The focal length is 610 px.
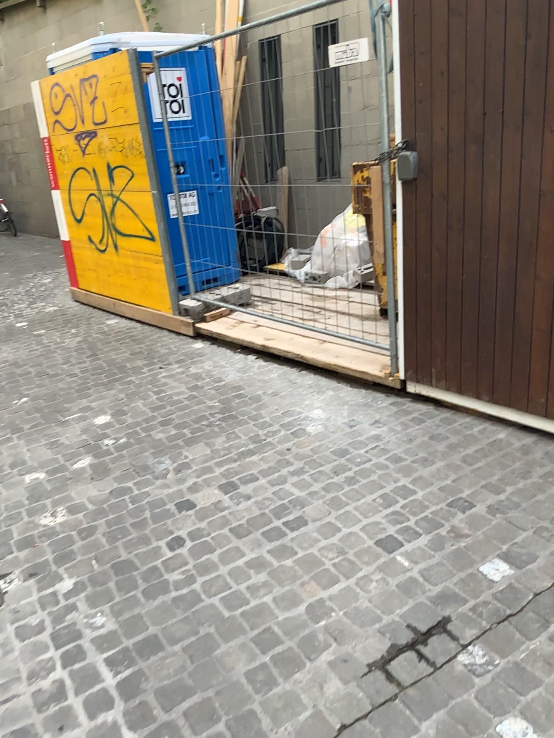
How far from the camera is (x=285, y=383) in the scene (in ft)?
12.7

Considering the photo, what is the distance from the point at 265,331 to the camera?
4.46 meters

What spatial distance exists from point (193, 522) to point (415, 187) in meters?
1.90

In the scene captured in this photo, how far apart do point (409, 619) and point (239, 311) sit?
334 cm

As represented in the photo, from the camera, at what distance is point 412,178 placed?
302cm

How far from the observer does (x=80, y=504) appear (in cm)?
279

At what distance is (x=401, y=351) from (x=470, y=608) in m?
1.70

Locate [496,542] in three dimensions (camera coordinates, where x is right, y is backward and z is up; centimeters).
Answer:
(81, -226, -67)

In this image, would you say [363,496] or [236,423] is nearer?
[363,496]

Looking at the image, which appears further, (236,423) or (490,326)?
(236,423)

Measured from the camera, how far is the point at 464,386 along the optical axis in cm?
319

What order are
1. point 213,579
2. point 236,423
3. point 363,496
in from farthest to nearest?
point 236,423 > point 363,496 > point 213,579

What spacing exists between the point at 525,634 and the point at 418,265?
6.08ft

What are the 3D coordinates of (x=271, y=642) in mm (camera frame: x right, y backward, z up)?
(-14, -1922, -883)

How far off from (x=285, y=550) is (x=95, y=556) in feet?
2.48

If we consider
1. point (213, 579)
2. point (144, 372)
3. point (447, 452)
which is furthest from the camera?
point (144, 372)

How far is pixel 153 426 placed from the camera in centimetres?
350

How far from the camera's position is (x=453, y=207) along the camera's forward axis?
291cm

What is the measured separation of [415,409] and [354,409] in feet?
1.08

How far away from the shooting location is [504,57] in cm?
251

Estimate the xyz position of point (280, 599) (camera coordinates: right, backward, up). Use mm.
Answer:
(14, -2098, -816)

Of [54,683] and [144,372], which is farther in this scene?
[144,372]

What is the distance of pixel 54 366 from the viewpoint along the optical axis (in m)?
4.60
